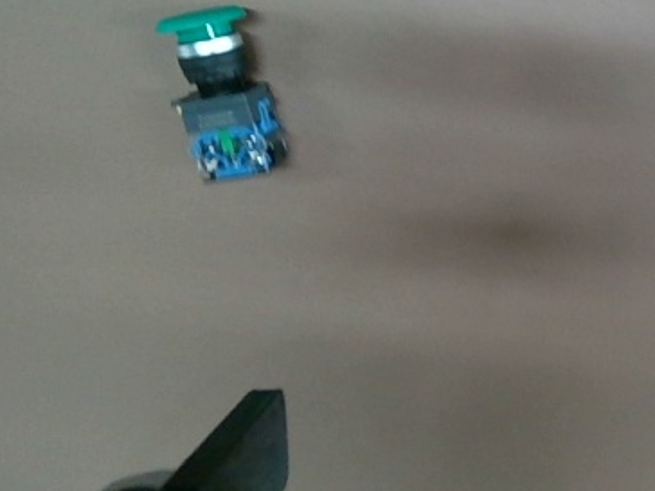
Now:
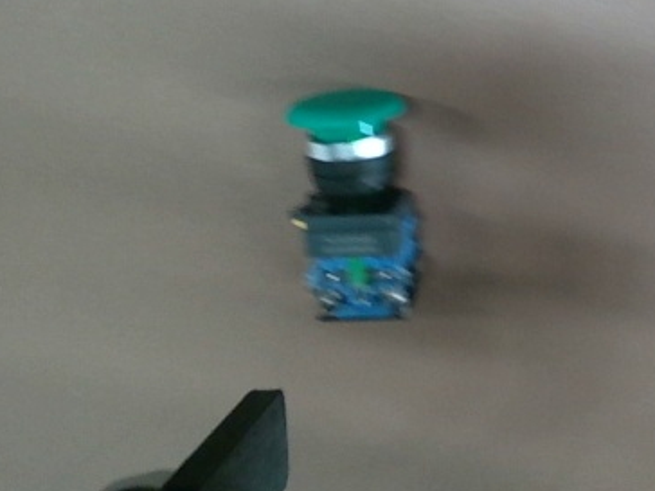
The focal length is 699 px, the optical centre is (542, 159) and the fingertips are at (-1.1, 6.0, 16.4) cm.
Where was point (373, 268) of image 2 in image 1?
[239, 137]
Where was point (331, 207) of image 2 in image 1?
[202, 94]
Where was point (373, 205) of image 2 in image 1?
[232, 89]
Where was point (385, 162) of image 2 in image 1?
[236, 55]
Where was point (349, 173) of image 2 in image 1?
[208, 65]
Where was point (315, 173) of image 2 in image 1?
[184, 69]
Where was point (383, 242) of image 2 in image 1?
[242, 115]
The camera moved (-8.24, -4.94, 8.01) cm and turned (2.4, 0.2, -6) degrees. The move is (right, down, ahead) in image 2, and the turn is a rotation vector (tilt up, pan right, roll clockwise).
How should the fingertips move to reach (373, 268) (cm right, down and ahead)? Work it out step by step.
Same point in image 1: (239, 137)
Lens distortion: small
With the camera's turn undone = (239, 137) rotated by (-2.4, -0.2, 6) degrees = (239, 135)
Shift in x = 239 - 373 = -134 px
Pixels from centre = 239 - 542 = -303 px
Depth = (focal length · move right - pixels from centre · move ahead) / shift = (699 · (-8.24) - (-303) · 8.01) / (-134) = (-5759.76 - (-2427.03)) / (-134) = -3332.73 / (-134) = 24.9 cm
Right of the camera = (x - centre x) · depth / focal length = (373 - 542) · 24.9 / 699 = -6.0 cm
Down from the camera = (y - centre y) · depth / focal length = (268 - 159) · 24.9 / 699 = 3.9 cm
From the fingertips = (right, down, depth) - fingertips = (-6.0, 3.9, 24.9) - (-1.1, 6.0, 16.4) = (-4.9, -2.1, 8.5) cm
Would the fingertips close on that exact spot? no
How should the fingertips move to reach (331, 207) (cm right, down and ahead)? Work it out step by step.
Same point in image 1: (202, 94)
Lens distortion: small
With the camera's turn undone = (202, 94) rotated by (-2.4, -0.2, 6) degrees = (207, 88)
Shift in x = 207 - 331 = -124 px
Pixels from centre = 207 - 542 = -335 px
Depth = (focal length · move right - pixels from centre · move ahead) / shift = (699 · (-8.24) - (-335) · 8.01) / (-124) = (-5759.76 - (-2683.35)) / (-124) = -3076.41 / (-124) = 24.8 cm
Right of the camera = (x - centre x) · depth / focal length = (331 - 542) · 24.8 / 699 = -7.5 cm
Down from the camera = (y - centre y) · depth / focal length = (207 - 159) · 24.8 / 699 = 1.7 cm
From the fingertips = (right, down, depth) - fingertips = (-7.5, 1.7, 24.8) - (-1.1, 6.0, 16.4) = (-6.4, -4.3, 8.4) cm
Would the fingertips close on that exact spot? no
